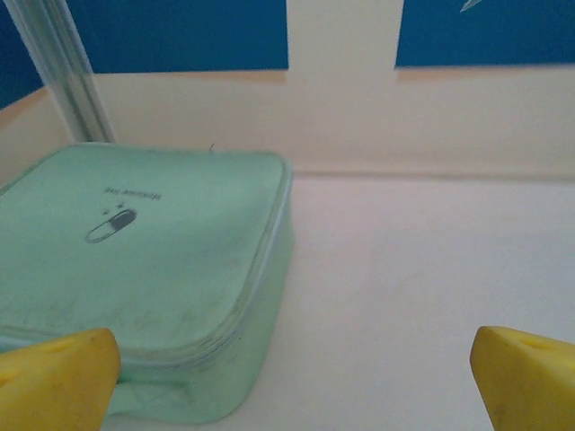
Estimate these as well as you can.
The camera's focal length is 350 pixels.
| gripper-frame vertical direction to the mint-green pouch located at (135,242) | down |
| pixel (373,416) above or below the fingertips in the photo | below |
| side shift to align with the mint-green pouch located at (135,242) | 114 mm left |
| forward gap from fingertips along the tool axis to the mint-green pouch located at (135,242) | 148 mm |
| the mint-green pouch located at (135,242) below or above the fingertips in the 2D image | above |
